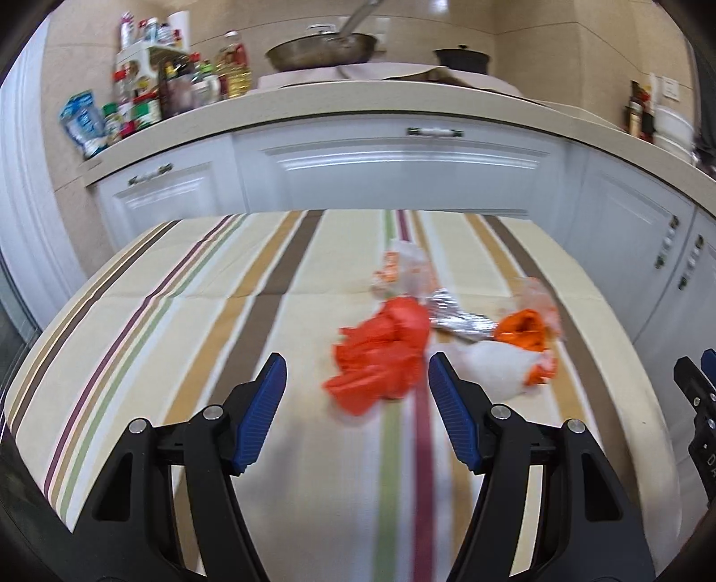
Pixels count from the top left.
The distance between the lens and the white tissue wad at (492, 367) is 14.4 cm.
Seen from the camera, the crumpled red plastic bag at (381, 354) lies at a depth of 15.1 cm.
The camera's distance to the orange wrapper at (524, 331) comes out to 17.0 cm.
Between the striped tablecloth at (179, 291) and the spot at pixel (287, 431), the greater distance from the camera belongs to the striped tablecloth at (179, 291).
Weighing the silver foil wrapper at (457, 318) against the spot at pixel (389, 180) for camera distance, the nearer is the silver foil wrapper at (457, 318).
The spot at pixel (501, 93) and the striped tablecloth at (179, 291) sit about 70.3 cm from each other.
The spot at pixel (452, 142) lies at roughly 49.4 cm from the camera.
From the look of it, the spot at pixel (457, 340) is 20.8 cm from the camera.
